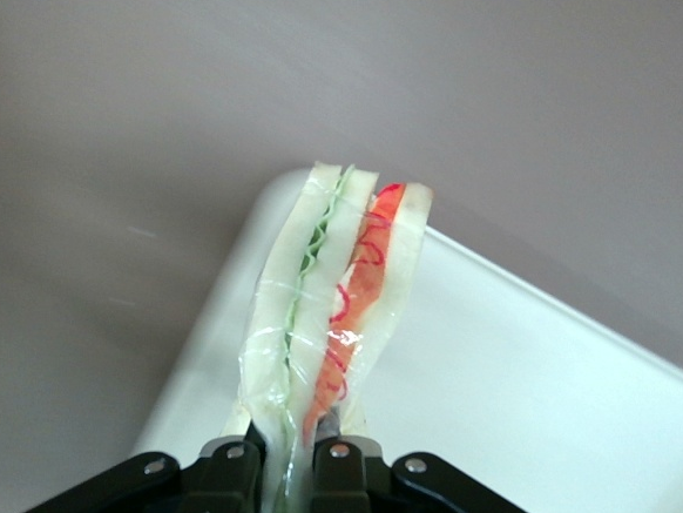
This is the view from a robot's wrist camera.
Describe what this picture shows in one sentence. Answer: A black gripper holds a sandwich in clear plastic wrap, with green and orange-red fillings between slices of white bread, above a white surface with a rounded corner and a plain grey background.
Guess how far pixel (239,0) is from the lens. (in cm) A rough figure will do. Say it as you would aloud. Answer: twenty-four centimetres
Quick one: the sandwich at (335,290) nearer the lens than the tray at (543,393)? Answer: yes
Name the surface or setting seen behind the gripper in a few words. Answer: white surface against plain grey
